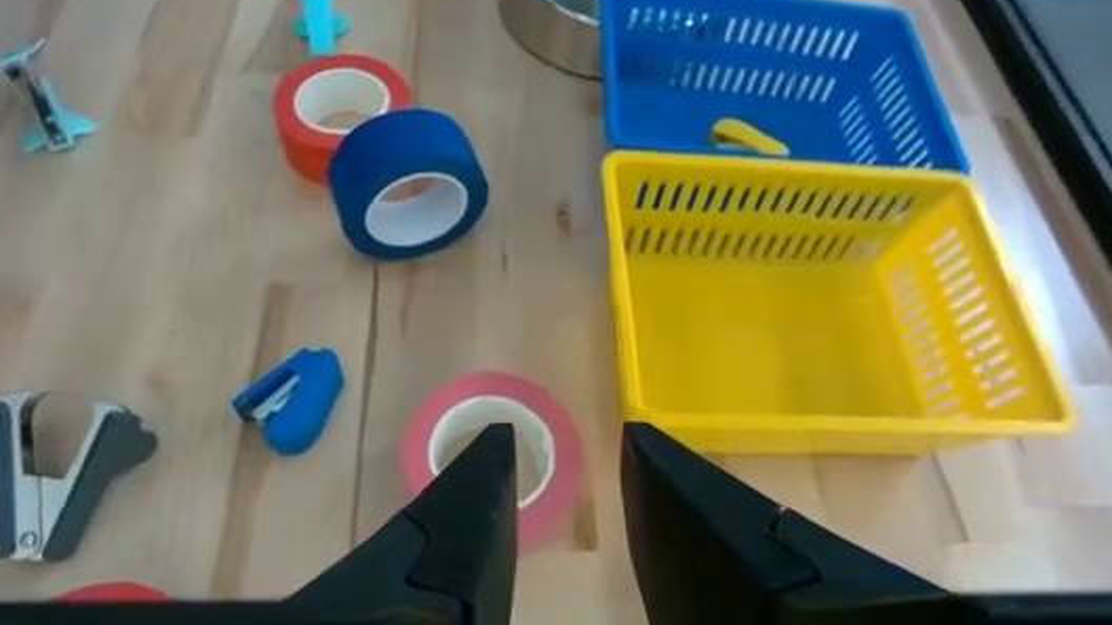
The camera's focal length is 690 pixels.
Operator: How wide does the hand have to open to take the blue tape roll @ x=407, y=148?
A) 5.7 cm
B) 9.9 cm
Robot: A)
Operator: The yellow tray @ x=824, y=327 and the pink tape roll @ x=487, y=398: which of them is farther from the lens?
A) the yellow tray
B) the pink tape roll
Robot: A)
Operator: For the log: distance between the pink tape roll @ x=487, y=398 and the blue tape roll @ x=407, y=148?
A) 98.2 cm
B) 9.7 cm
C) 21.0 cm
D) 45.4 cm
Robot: B)
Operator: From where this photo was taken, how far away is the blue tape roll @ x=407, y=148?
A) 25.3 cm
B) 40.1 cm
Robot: A)
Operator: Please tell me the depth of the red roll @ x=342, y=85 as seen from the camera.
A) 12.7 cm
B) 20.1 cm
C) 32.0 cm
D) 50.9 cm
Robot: C)
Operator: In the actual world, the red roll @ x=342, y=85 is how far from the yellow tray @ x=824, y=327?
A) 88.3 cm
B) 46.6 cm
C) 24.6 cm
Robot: C)
